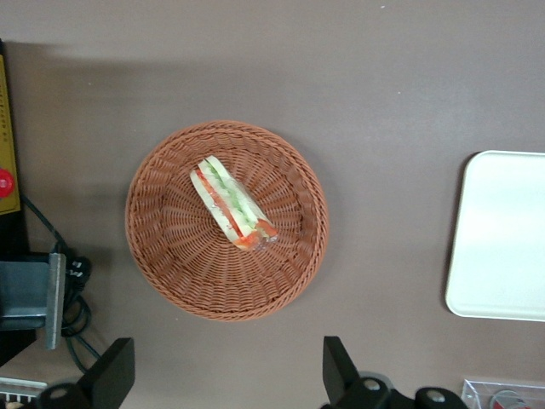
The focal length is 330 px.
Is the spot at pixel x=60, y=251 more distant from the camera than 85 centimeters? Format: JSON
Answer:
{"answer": false}
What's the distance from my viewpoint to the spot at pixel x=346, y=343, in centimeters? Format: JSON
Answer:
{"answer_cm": 55.2}
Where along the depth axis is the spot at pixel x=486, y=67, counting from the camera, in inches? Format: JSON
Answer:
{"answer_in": 18.8}
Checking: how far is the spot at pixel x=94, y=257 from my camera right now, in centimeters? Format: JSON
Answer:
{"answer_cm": 54.5}
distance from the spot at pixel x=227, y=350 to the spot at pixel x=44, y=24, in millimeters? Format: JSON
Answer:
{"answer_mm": 586}
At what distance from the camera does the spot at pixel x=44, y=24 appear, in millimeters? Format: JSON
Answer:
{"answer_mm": 493}
